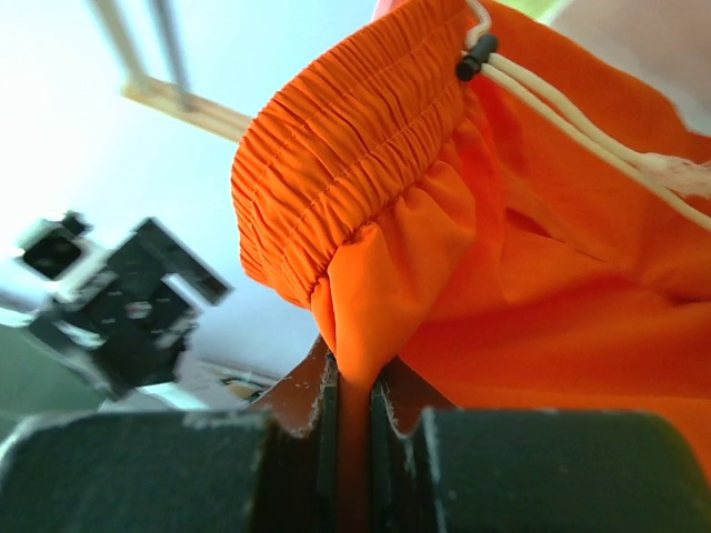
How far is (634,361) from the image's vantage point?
0.764 ft

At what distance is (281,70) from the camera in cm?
67.1

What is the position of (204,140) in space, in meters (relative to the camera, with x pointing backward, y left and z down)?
(-0.719, 0.257, -0.217)

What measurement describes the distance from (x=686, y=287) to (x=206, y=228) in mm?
720

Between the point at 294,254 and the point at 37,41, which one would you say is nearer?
the point at 294,254

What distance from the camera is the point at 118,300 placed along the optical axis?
387 millimetres

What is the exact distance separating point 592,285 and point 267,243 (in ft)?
0.673

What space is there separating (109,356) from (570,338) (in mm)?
356

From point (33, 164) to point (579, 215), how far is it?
2.710 ft

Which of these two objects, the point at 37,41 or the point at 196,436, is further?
the point at 37,41

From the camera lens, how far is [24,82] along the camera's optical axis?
0.658 meters

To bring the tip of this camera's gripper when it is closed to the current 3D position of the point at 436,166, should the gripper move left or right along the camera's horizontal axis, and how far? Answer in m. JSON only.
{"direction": "right", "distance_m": 0.027}

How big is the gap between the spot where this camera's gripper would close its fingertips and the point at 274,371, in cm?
85.9

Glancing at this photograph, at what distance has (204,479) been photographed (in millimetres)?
32

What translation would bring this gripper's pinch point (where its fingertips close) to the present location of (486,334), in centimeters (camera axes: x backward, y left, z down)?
(-6.2, -6.3, 1.1)

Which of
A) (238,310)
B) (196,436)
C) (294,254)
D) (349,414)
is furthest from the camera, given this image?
(238,310)

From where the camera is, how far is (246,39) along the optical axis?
64.9 centimetres

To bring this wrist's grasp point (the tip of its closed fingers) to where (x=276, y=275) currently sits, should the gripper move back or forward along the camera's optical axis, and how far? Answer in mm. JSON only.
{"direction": "back", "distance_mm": 19}

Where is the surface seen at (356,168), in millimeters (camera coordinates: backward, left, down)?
(-122, 1, -29)

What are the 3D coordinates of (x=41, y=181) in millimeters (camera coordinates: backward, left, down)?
(-729, 540, -152)

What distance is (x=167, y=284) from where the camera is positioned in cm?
40.5

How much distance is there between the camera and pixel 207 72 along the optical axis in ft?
2.185

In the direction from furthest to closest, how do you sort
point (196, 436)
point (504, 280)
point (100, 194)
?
1. point (100, 194)
2. point (504, 280)
3. point (196, 436)

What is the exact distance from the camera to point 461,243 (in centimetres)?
13.9

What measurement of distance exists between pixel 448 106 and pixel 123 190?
2.434 ft

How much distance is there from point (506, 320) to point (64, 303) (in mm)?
361

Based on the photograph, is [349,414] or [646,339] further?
[646,339]
